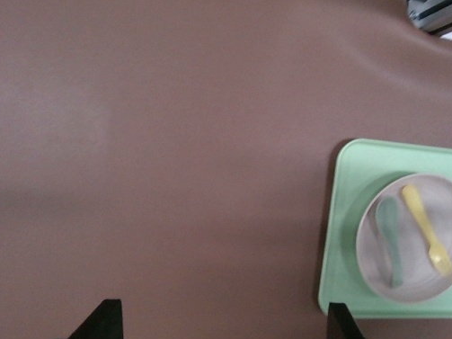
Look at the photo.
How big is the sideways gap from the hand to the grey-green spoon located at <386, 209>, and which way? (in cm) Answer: 21.3 cm right or so.
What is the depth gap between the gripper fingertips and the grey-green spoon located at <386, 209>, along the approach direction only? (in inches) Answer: 13.5 in forward.
